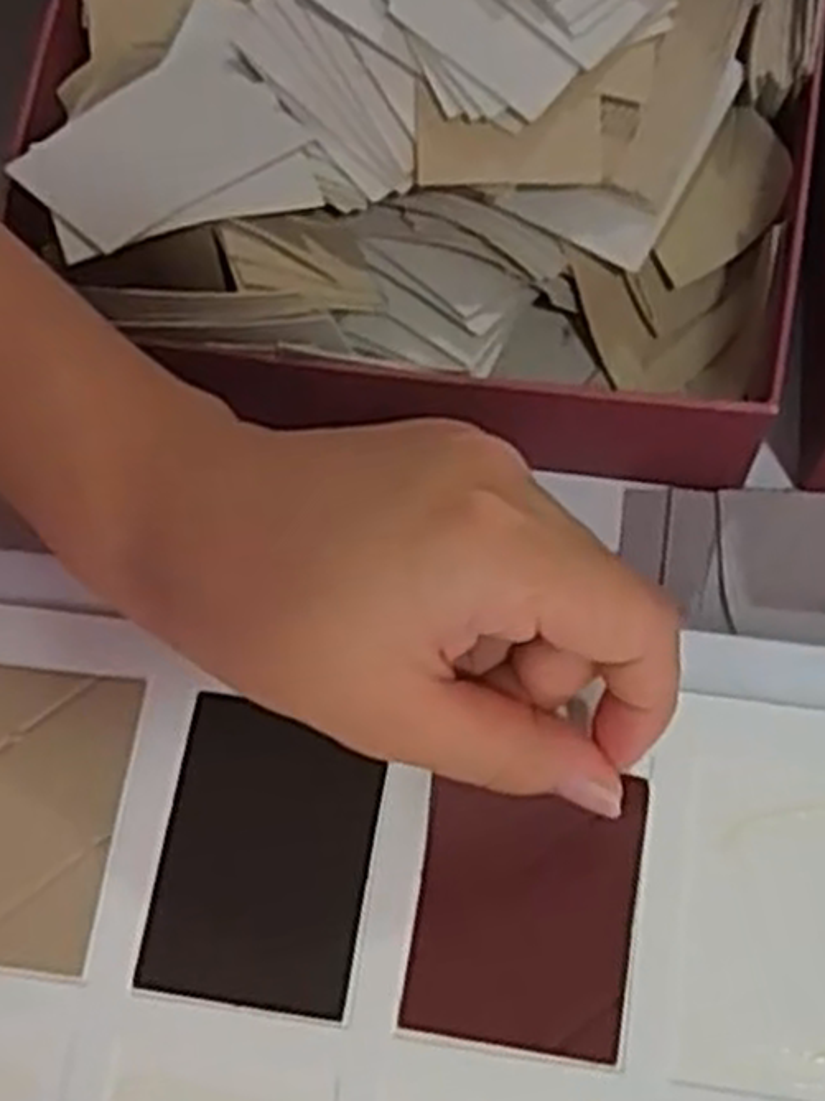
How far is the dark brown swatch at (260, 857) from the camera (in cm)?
29.1
